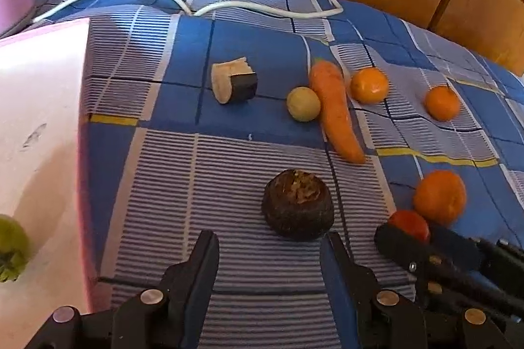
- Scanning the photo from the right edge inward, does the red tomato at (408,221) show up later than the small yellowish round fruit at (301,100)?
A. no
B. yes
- A
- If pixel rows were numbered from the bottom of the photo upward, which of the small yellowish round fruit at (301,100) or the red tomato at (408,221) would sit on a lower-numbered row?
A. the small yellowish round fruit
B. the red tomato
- B
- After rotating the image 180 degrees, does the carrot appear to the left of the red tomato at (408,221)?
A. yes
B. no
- B
